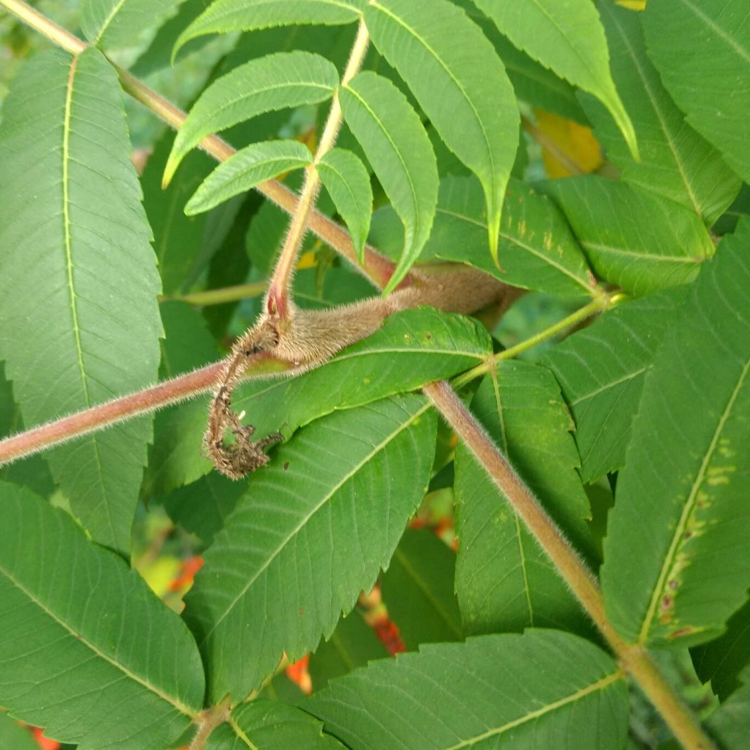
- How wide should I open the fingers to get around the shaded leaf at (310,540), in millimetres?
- ~32 mm
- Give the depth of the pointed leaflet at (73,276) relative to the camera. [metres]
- ~0.293 m
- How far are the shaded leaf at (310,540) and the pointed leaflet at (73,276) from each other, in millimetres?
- ~75 mm
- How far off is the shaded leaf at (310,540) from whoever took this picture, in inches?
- ~11.2 in
